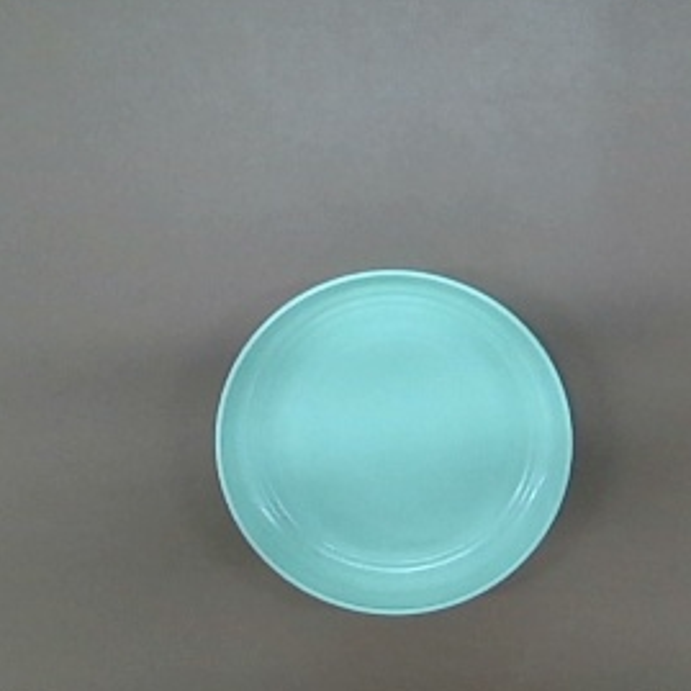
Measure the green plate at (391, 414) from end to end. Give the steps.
Actual span: about 19.8 cm
Edge pixels: (217, 441), (571, 441)
Span in the image = 571 - 217 = 354 px
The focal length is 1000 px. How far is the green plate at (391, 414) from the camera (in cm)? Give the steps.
Depth = focal length * actual span / span in the image = 1000 * 19.8 / 354 = 55.9 cm
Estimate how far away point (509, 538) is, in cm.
57.0
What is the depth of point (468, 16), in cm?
54.1
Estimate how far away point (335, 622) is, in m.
0.598
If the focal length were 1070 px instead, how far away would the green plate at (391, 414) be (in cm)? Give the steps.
Depth = focal length * actual span / span in the image = 1070 * 19.8 / 354 = 59.8 cm
